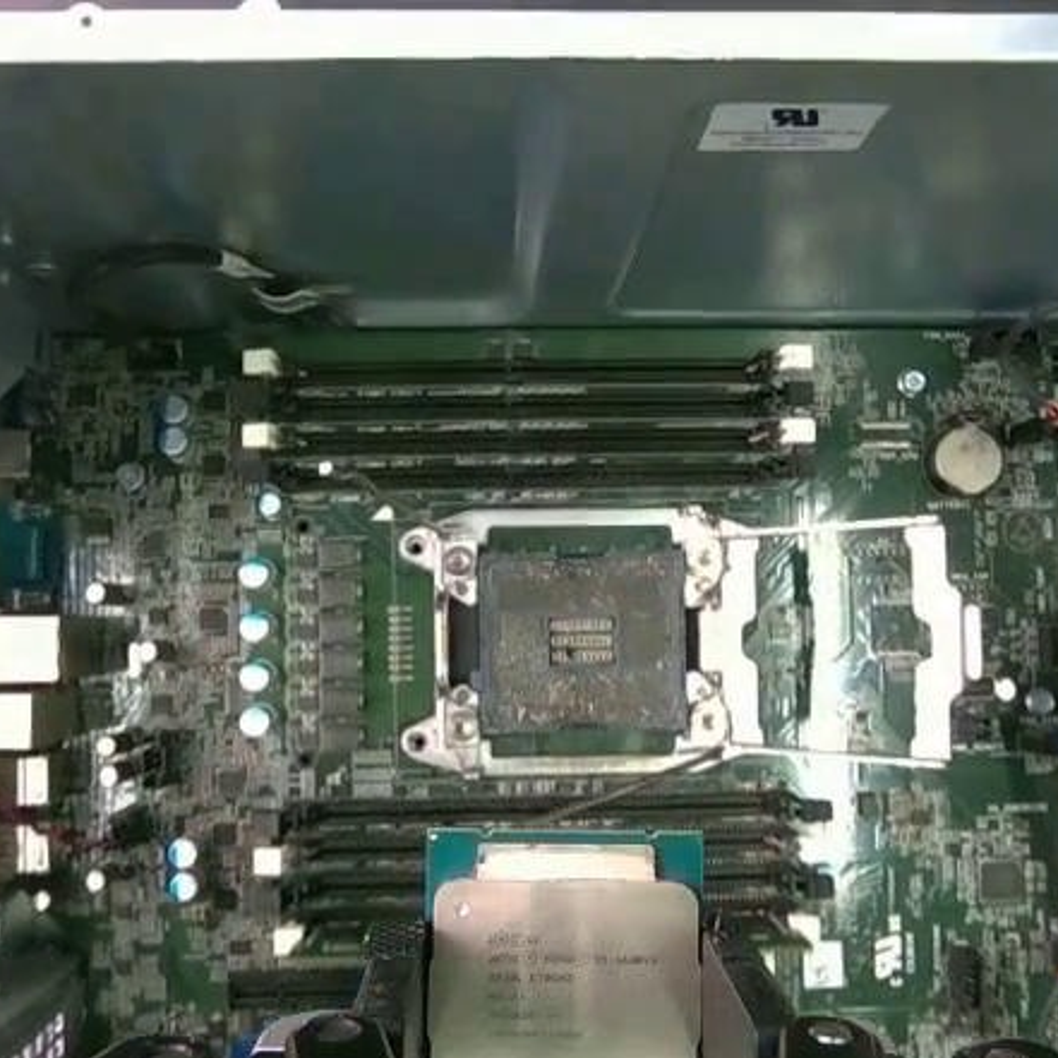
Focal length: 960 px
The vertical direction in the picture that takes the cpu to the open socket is up.
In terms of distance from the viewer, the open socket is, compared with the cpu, farther.
